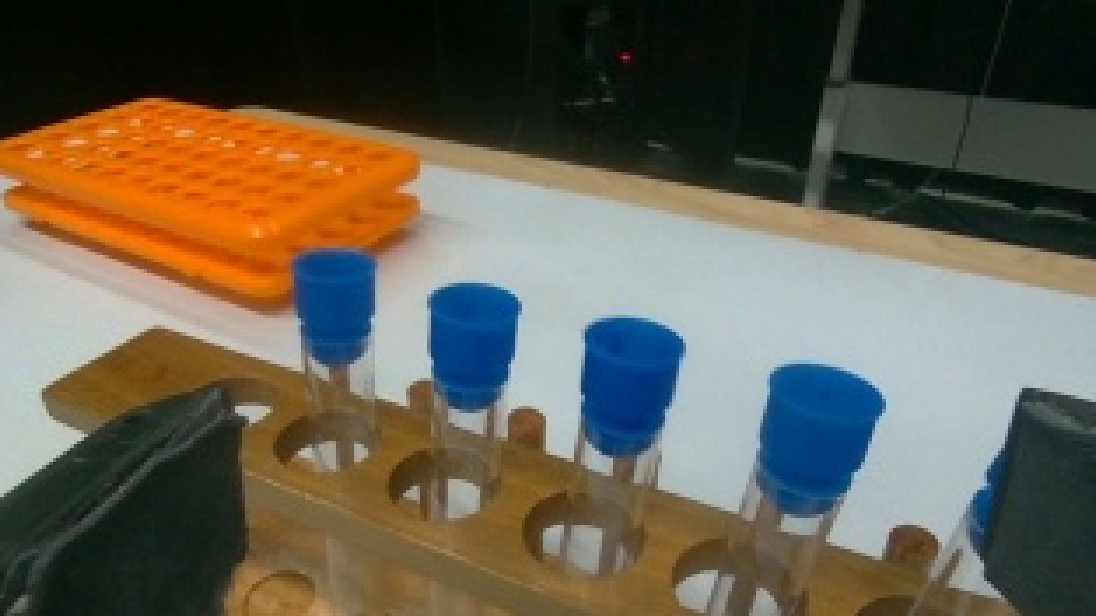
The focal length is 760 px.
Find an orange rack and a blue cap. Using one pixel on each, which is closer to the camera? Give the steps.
Orange rack: pixel (204, 190), depth ≈ 38.7 cm
Blue cap: pixel (477, 313), depth ≈ 13.6 cm
Compare the depths: 13.6 < 38.7
Closer: blue cap
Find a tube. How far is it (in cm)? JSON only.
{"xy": [828, 407], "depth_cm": 10.7}
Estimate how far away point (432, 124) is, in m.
1.642
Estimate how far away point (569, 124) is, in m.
1.818
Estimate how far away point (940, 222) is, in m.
1.843
